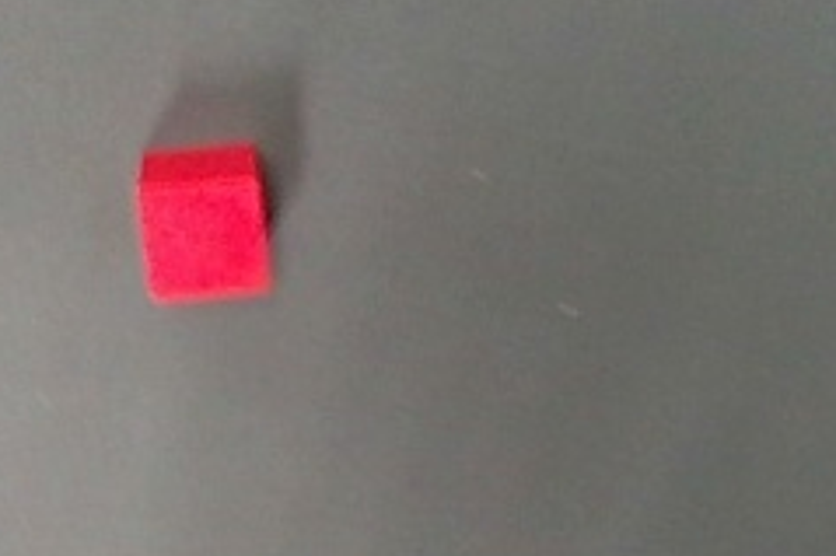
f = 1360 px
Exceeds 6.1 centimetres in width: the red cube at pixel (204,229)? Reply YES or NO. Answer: NO
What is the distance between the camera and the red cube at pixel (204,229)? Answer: 39.8 centimetres
